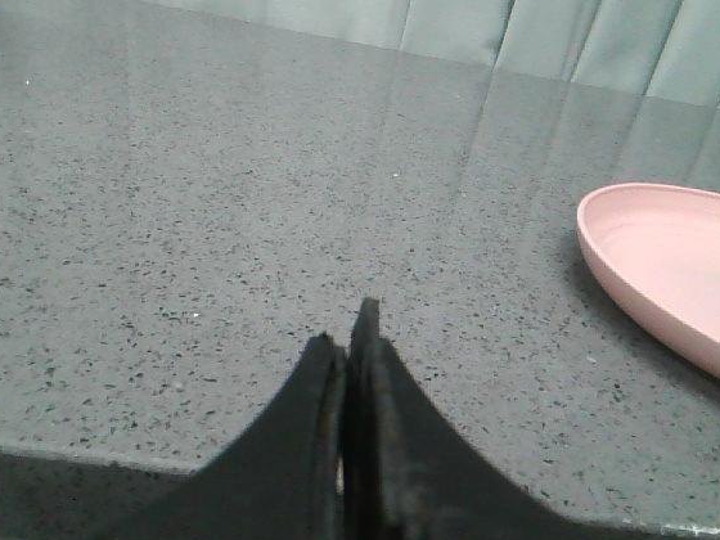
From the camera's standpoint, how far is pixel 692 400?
250 mm

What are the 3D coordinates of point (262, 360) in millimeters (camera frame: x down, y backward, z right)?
(32, -224, -34)

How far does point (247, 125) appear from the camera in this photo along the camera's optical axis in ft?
1.398

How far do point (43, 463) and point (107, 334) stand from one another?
0.178 feet

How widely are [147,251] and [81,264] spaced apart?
27 mm

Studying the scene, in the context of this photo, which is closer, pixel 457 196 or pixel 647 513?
pixel 647 513

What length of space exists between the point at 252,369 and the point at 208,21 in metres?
0.575

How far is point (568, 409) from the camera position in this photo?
232mm

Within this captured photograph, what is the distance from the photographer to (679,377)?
0.857 ft

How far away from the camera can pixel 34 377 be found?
19.9cm

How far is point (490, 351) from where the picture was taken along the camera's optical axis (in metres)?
0.253

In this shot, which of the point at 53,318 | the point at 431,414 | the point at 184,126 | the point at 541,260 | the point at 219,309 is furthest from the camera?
the point at 184,126

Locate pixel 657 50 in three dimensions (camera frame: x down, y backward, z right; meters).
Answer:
(-0.264, -0.755, 0.358)

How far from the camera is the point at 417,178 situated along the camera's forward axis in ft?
1.310

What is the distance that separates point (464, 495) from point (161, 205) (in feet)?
0.881

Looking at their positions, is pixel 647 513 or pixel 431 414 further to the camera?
pixel 647 513

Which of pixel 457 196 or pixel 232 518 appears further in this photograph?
pixel 457 196

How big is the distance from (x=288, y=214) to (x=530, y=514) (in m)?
0.270

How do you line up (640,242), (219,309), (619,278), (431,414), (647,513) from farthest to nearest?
(640,242), (619,278), (219,309), (647,513), (431,414)

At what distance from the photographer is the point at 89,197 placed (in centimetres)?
30.2

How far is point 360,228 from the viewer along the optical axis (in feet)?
1.069

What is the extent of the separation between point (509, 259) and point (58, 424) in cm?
22.2

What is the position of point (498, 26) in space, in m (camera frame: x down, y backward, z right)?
(-0.284, -0.727, 0.161)
